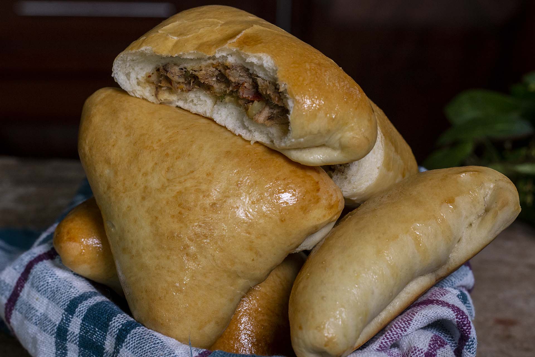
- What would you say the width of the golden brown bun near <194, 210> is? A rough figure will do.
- 10 cm
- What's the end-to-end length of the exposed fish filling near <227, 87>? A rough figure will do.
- 6 cm
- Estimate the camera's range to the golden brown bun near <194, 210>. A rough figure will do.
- 33 cm
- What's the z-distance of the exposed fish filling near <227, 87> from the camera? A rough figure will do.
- 34 cm
